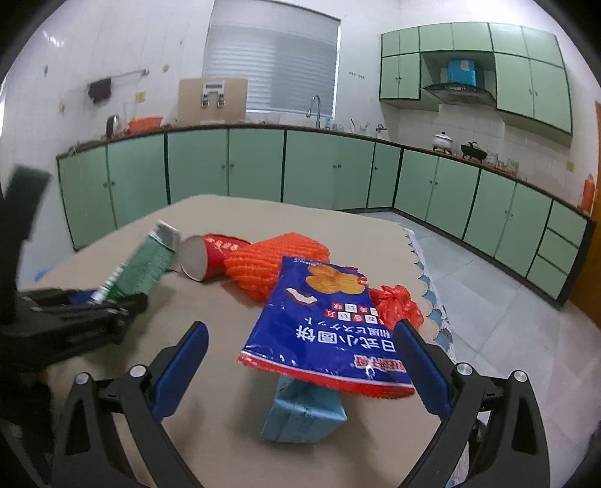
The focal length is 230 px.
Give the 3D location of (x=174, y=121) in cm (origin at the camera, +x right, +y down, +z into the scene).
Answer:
(-100.5, -107.3, 141.8)

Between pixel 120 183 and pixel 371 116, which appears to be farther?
pixel 371 116

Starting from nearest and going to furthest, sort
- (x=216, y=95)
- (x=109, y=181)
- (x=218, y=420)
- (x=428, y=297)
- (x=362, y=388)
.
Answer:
(x=362, y=388)
(x=218, y=420)
(x=428, y=297)
(x=109, y=181)
(x=216, y=95)

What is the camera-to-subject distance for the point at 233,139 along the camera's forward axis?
1.399m

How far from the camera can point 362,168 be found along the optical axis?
2005 mm

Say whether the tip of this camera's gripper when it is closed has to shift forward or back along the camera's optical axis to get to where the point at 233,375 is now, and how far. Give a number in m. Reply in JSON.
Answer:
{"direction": "forward", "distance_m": 0.020}

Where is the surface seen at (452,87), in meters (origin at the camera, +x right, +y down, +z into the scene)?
(1.471, -1.631, 1.405)

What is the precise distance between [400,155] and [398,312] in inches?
98.75

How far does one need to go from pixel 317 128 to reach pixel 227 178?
2.667 ft

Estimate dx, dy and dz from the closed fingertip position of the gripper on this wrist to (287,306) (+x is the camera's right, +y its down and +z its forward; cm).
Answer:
(-0.8, -0.6, 0.5)

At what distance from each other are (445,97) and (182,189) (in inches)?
107.50

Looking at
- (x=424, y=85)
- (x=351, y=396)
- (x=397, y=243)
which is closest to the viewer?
(x=351, y=396)

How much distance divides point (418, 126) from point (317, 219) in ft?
9.379

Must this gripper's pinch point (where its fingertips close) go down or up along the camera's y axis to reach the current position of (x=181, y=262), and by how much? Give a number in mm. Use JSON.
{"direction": "up", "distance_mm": 28}

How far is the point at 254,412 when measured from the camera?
12.6cm

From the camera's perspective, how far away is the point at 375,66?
2039 mm

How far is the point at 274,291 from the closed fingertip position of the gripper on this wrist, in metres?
0.028

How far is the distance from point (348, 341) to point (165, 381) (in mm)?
94

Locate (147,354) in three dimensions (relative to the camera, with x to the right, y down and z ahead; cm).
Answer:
(-12.9, 8.3, 15.0)

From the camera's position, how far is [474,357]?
705 mm

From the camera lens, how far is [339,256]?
32.4 cm

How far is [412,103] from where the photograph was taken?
2.019m

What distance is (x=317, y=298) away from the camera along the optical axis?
0.489 feet

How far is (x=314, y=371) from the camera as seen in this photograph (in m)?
0.097

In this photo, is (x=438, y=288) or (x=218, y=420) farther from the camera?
(x=438, y=288)

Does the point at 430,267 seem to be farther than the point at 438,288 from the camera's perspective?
Yes

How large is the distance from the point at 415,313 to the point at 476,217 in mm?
2017
